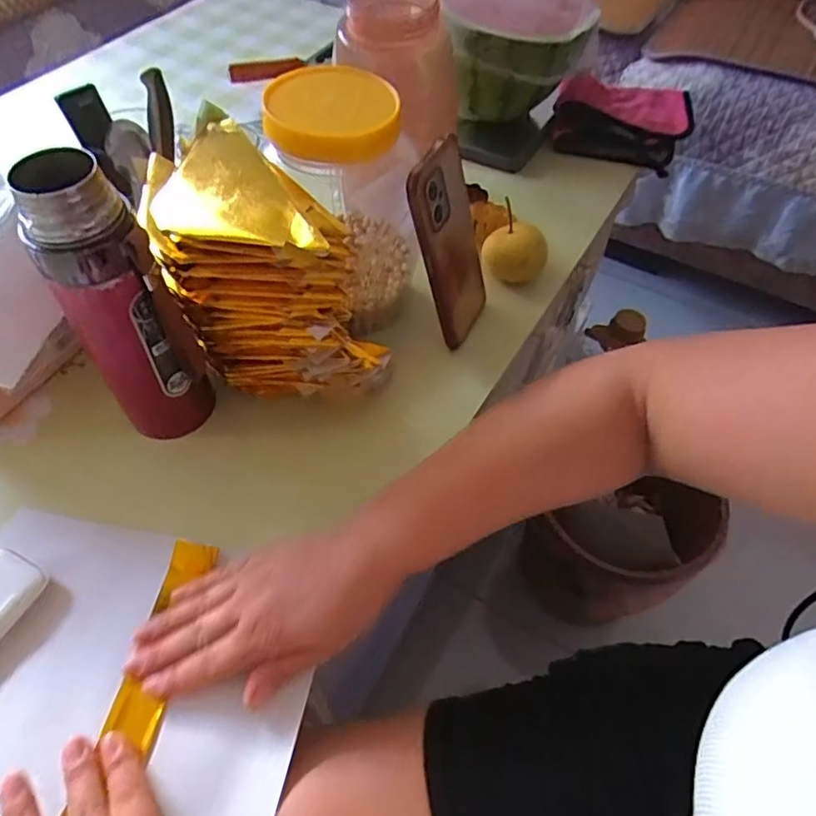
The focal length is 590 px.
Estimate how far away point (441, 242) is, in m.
0.469
